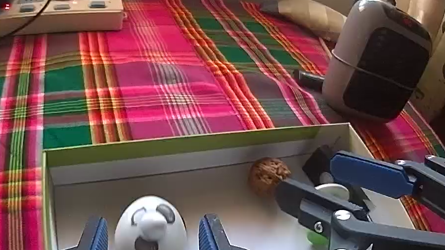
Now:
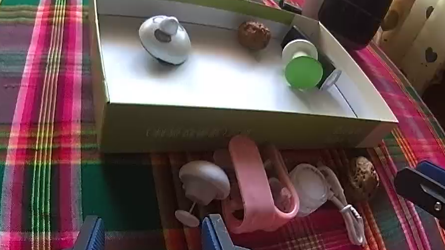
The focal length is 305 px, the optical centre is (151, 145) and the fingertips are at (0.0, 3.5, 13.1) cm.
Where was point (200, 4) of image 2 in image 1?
[196, 150]
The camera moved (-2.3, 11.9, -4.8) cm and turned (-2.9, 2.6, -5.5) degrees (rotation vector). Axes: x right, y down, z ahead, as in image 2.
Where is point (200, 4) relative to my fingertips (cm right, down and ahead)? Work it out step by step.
Same point in image 1: (196, 150)
Lens distortion: too large to triangulate
Depth by eye: about 24.5 cm
Right of the camera: about 4.3 cm
Down from the camera: about -12.4 cm
Offset = (right, down, depth) - fingertips = (4.3, -12.4, 24.5) - (0.0, 3.5, 13.1) = (4.3, -15.9, 11.4) cm
Between the fingers? no
